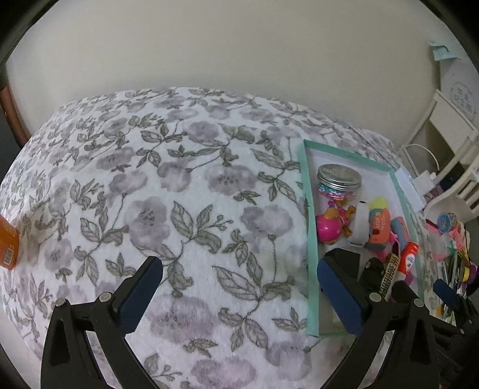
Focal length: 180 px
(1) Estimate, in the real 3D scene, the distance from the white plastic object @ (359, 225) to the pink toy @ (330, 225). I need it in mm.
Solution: 45
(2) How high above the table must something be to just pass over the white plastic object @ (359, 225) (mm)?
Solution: 51
